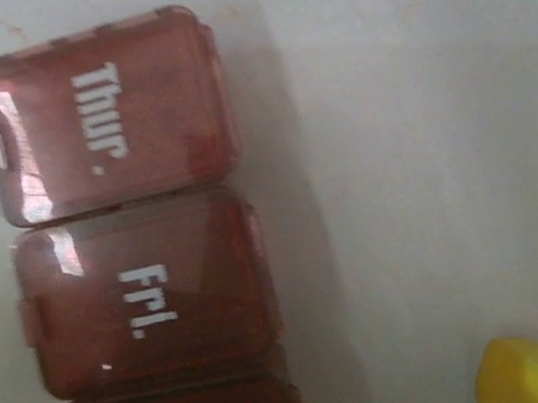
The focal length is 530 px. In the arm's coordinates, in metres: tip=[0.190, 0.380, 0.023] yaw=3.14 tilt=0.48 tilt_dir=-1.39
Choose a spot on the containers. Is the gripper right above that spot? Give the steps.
Containers: pixel (133, 281)
Going straight down, the gripper lands at: (217, 361)
Gap right in the image ≈ -0.012 m
Gap up in the image ≈ 0.017 m
Image right, in the arm's axes = (cos(yaw), sin(yaw)) = (cos(3.14), sin(3.14)) = (-1.000, 0.002)
Image up, in the arm's axes = (-sin(yaw), cos(yaw)) = (-0.002, -1.000)
Move = gap right × image right + gap up × image up = -0.012 × (-1.000, 0.002) + 0.017 × (-0.002, -1.000) = (0.012, -0.017) m
Target = tip + move = (0.190, 0.380) + (0.012, -0.017) = (0.202, 0.363) m
Distance to move = √(0.012² + (-0.017)²) = 0.021 m
Lined up (within 0.02 m)? 0.021 ≥ 0.02, so no
